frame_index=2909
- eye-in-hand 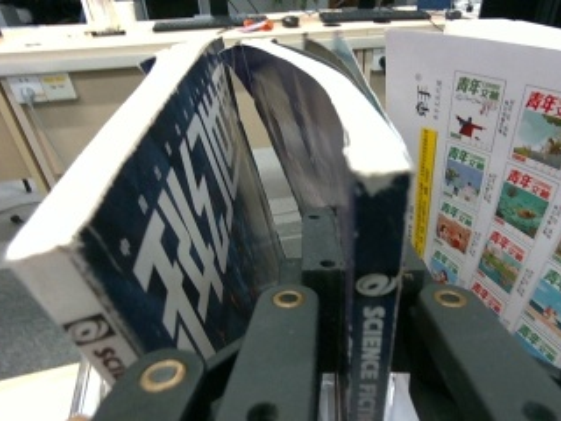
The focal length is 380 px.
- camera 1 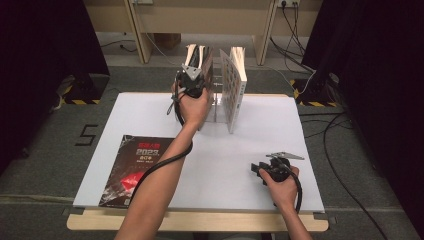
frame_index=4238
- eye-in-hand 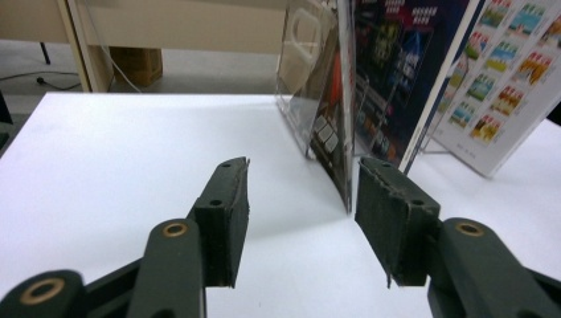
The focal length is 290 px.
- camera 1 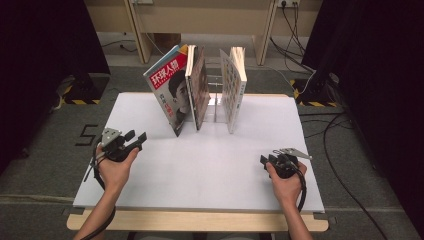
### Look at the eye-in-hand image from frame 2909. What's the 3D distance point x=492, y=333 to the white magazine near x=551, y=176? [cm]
about 12.6cm

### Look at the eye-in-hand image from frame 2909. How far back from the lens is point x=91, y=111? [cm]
about 130.9cm

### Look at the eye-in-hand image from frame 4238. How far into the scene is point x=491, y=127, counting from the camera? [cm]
about 32.8cm

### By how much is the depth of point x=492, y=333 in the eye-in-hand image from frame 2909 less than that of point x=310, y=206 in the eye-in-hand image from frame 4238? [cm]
20.5cm

